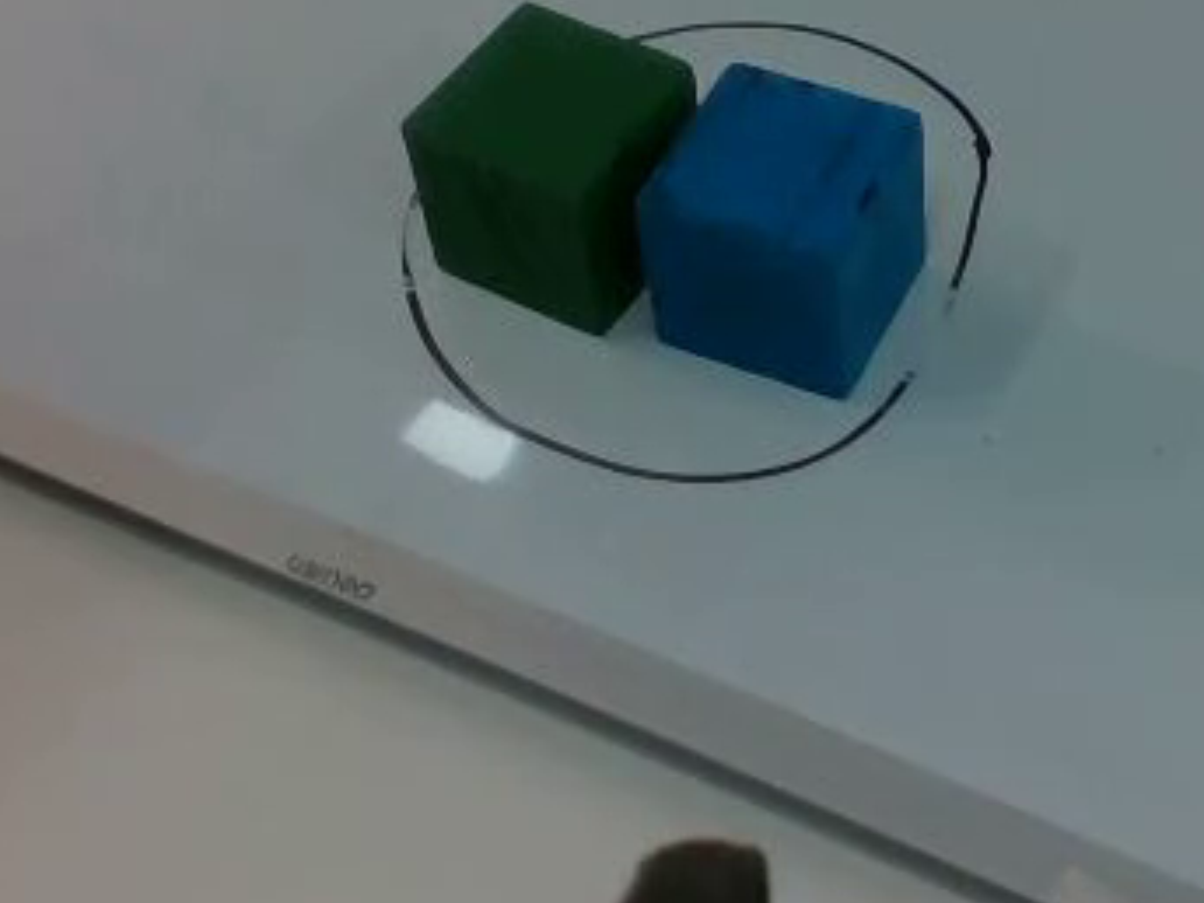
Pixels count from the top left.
### which way does the green cube at <533, 148> need to move to get to the blue cube at <782, 215>? left or right?
right

### Is the green cube at <533, 148> too wide to fit in a gripper that opens to 1.6 inches?
yes

